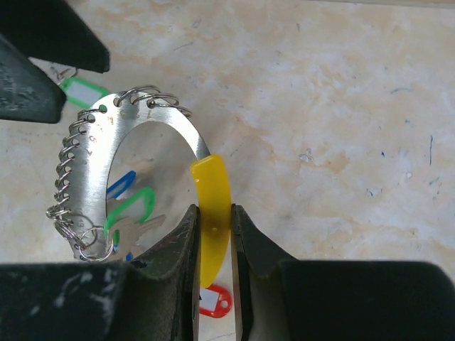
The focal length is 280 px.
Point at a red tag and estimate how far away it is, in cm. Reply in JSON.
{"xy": [215, 302], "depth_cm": 21.1}
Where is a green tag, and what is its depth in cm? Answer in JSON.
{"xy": [82, 94], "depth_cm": 24.3}
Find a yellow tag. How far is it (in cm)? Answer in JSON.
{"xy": [209, 173], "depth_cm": 13.4}
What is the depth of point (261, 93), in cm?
23.7
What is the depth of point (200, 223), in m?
0.114
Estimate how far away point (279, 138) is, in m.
0.230
